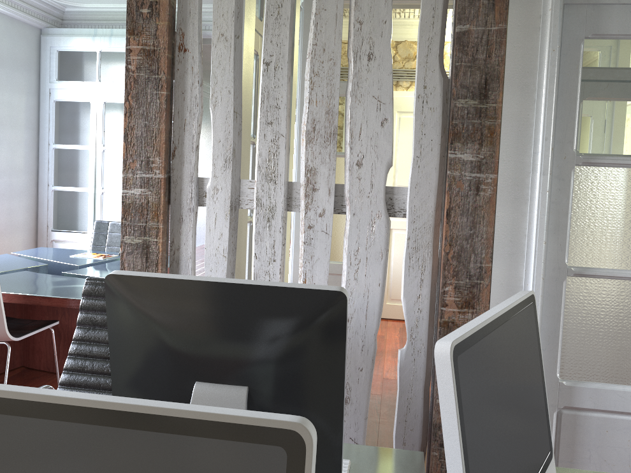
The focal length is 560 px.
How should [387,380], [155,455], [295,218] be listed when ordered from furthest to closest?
[295,218] → [387,380] → [155,455]

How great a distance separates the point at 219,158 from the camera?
2.25 m

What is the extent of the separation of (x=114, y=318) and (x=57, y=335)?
307 centimetres

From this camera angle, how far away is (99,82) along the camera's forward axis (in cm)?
562

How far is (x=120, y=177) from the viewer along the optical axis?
6069 mm

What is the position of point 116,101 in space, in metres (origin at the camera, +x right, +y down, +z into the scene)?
(-2.00, -1.36, 5.63)

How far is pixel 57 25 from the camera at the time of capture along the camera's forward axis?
19.1 feet

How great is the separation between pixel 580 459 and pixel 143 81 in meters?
2.23

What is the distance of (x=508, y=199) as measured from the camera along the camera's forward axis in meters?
2.06

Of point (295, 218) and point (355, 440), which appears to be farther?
point (295, 218)

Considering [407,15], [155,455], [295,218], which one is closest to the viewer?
[155,455]

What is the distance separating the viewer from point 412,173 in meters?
2.14

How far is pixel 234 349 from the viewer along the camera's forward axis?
110 cm

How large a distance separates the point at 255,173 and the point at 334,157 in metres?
0.32

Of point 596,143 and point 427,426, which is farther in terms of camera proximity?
point 427,426

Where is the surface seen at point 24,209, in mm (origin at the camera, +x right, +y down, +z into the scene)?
(-2920, -273, 5674)

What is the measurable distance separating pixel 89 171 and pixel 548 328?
492 centimetres

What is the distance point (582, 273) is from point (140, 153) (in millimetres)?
1755

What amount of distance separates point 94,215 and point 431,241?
452 cm

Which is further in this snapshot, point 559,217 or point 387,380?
point 387,380

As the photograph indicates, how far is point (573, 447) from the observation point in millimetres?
2169

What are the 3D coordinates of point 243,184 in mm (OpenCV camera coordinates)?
(-291, -209, 2261)

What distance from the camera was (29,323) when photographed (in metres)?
3.44
